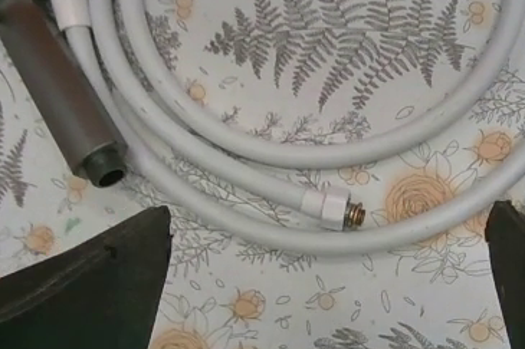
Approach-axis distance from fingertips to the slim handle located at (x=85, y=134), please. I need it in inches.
4.7
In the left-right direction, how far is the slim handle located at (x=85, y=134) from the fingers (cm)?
left: 13.4
